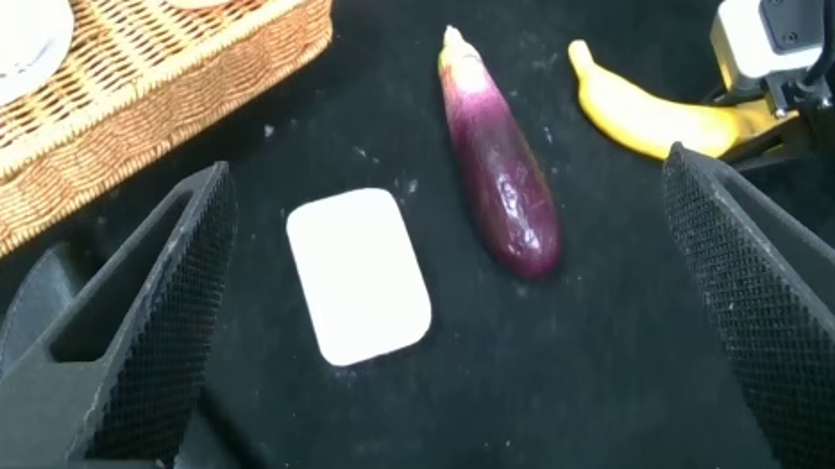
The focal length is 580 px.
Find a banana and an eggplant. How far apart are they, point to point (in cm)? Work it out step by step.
Banana: at (649, 122), depth ≈ 36.4 cm
Eggplant: at (506, 187), depth ≈ 31.6 cm
Difference across the image ≈ 10.7 cm
Depth difference = 36.4 − 31.6 = 4.8 cm
Straight-line distance = √(difference across the image² + depth difference²) = √(10.7² + 4.8²) = 11.7 cm
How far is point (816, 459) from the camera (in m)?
0.08
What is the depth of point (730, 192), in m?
0.10
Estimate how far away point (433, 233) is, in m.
0.33
